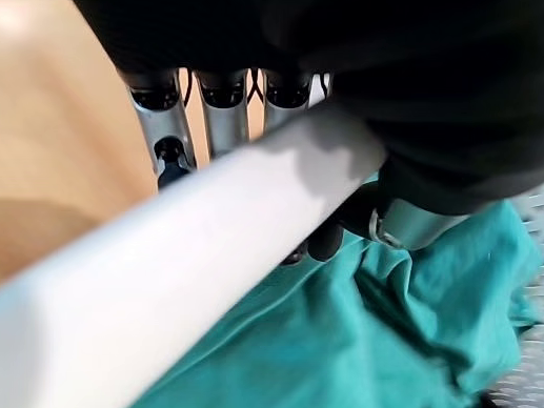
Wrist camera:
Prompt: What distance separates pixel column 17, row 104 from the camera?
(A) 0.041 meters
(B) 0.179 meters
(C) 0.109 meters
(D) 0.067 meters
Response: B

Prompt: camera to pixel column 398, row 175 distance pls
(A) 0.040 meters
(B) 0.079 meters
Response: B

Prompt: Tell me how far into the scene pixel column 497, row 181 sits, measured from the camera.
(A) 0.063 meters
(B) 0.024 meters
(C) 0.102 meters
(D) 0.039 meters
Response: A

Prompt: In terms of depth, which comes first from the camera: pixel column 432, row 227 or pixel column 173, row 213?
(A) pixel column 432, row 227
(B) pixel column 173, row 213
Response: B

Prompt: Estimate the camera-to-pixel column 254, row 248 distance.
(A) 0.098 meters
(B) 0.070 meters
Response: B

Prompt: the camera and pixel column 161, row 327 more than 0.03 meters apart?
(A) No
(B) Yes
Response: B

